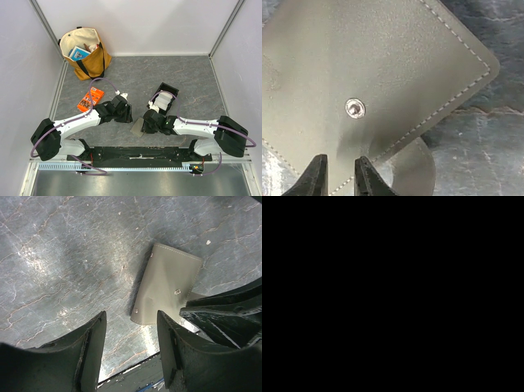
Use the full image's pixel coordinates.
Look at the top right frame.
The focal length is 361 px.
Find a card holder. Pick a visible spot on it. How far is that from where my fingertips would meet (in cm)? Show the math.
Where the fingertips would meet: at (339, 165), depth ≈ 14.9 cm
Card holder: at (357, 66), depth ≈ 13.7 cm
Ahead = object depth - fingertip depth = 13.7 - 14.9 = -1.2 cm
Right of the fingertips ≈ 0.7 cm
Down from the fingertips ≈ -3.9 cm
Straight-line distance = √(ahead² + right² + down²) = √((-1.2)² + 0.7² + (-3.9)²) = 4.1 cm
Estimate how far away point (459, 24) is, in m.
0.12
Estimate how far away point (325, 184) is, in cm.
13.1
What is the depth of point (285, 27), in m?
0.14
